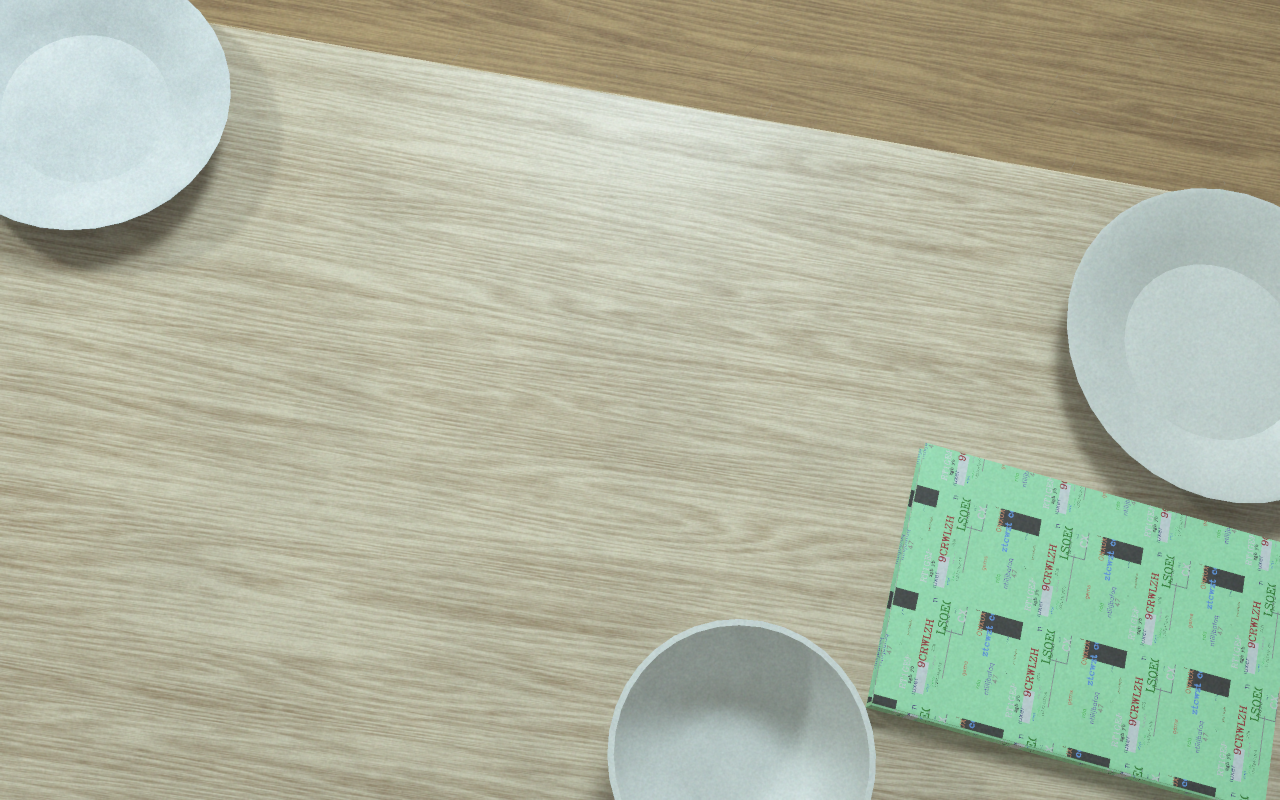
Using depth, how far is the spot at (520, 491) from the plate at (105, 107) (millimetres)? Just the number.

305

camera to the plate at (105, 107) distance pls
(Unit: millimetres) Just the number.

844

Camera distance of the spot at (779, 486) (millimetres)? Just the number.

829

